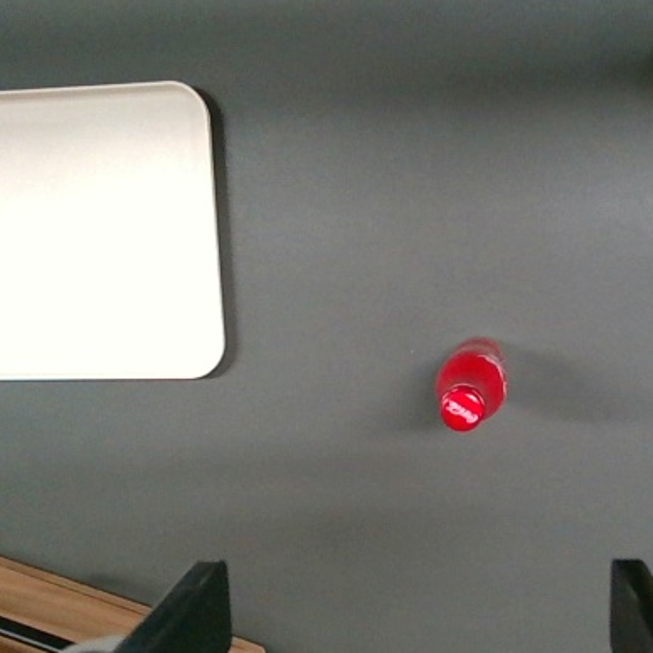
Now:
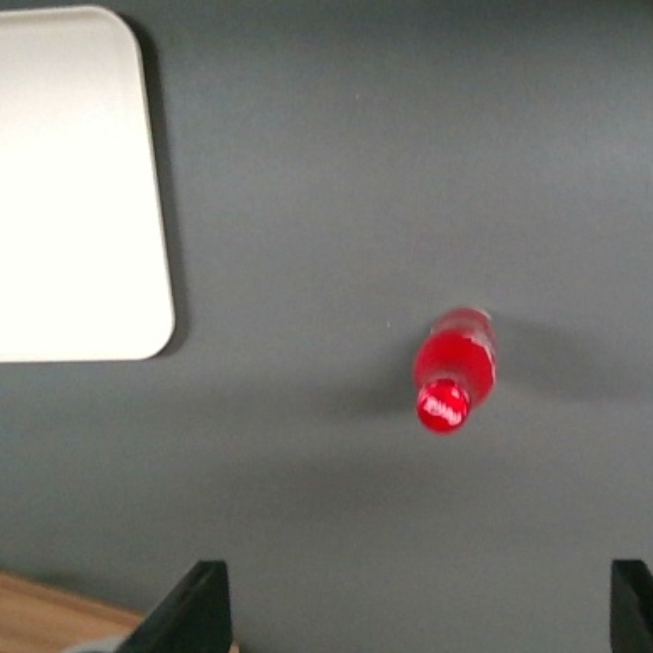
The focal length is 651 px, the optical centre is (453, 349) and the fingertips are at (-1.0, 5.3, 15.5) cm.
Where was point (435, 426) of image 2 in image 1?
[454, 425]
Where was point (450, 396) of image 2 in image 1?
[468, 400]
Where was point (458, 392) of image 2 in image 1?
[475, 397]
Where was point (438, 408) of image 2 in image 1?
[458, 409]
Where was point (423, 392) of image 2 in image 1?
[445, 398]
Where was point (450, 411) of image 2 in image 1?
[468, 412]
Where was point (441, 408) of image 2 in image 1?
[461, 409]
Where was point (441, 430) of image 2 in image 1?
[460, 429]
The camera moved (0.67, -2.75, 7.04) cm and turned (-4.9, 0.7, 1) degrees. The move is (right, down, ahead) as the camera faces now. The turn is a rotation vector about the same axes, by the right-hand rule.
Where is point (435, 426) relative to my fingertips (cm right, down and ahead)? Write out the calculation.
Same point in image 1: (454, 425)
Lens distortion: small
Corrected for the turn = (454, 425) rotated by (4.9, -0.7, -1) degrees = (447, 369)
Shift in y = 369 - 426 = -57 px
Pixels from centre = 369 - 349 = 20 px
Depth = (focal length * move down - pixels from centre * move ahead) / shift = (651 * (-2.75) - 20 * 7.04) / (-57) = (-1790.25 - 140.8) / (-57) = -1931.05 / (-57) = 33.9 cm
Right of the camera = (x - centre x) * depth / focal length = (435 - 453) * 33.9 / 651 = -0.9 cm
Down from the camera = (y - centre y) * depth / focal length = (426 - 349) * 33.9 / 651 = 4.0 cm
From the fingertips = (right, down, depth) - fingertips = (-0.9, 4.0, 33.9) - (-1.0, 5.3, 15.5) = (0.1, -1.3, 18.4) cm
Would closing now pinch that exact spot? no
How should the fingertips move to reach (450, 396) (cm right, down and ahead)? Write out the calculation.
Same point in image 1: (468, 400)
Lens distortion: small
Corrected for the turn = (468, 400) rotated by (4.9, -0.7, -1) degrees = (460, 344)
Shift in y = 344 - 396 = -52 px
Pixels from centre = 344 - 349 = -5 px
Depth = (focal length * move down - pixels from centre * move ahead) / shift = (651 * (-2.75) - (-5) * 7.04) / (-52) = (-1790.25 - (-35.2)) / (-52) = -1755.05 / (-52) = 33.8 cm
Right of the camera = (x - centre x) * depth / focal length = (450 - 453) * 33.8 / 651 = -0.2 cm
Down from the camera = (y - centre y) * depth / focal length = (396 - 349) * 33.8 / 651 = 2.4 cm
From the fingertips = (right, down, depth) - fingertips = (-0.2, 2.4, 33.8) - (-1.0, 5.3, 15.5) = (0.8, -2.9, 18.3) cm
Would closing now pinch that exact spot? no
